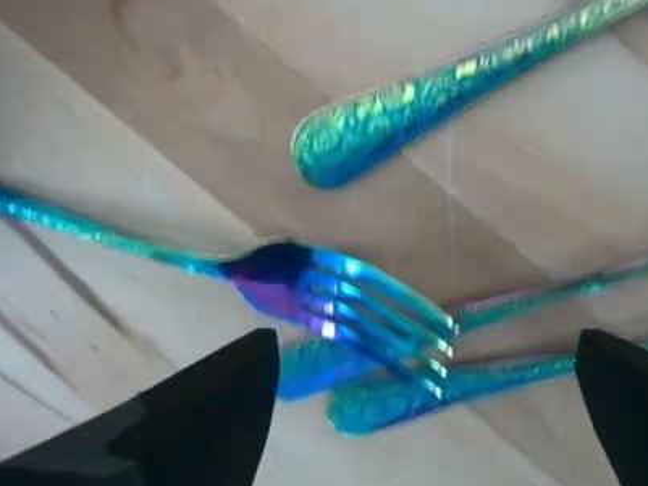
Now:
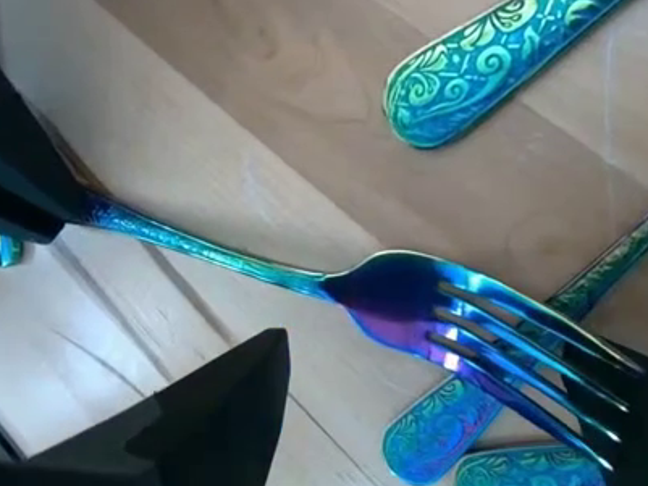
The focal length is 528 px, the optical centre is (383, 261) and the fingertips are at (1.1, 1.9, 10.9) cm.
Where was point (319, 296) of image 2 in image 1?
[213, 276]
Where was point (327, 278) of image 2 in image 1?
[221, 262]
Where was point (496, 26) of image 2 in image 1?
[384, 102]
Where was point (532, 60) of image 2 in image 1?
[408, 131]
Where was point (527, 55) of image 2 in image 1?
[404, 128]
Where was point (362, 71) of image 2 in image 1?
[262, 107]
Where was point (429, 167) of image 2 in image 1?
[322, 197]
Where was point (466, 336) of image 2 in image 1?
[342, 308]
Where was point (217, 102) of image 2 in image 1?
[114, 112]
